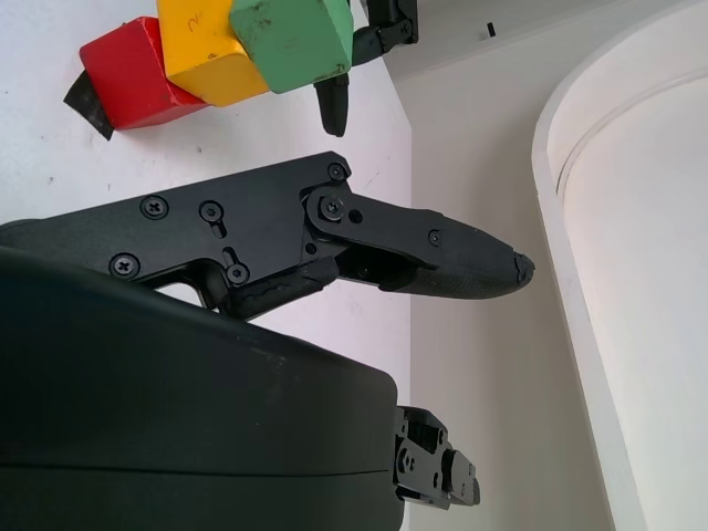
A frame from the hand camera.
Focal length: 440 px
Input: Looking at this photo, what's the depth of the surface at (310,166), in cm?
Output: Its depth is about 9.2cm.
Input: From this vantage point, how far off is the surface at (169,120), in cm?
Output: Roughly 27.2cm from the viewpoint.
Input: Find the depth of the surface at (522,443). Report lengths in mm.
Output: Close to 618mm.
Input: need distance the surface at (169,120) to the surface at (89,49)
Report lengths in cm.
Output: They're about 5.3cm apart.
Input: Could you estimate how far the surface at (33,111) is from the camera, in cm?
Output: Maybe 21.2cm.
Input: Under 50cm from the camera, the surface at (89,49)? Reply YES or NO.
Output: YES
